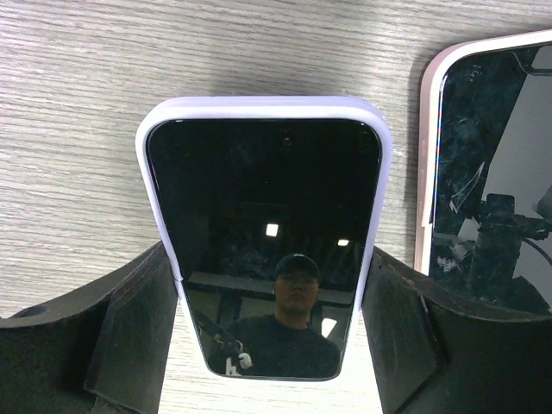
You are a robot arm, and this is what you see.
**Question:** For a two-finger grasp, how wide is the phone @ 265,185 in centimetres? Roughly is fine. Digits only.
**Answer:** 8

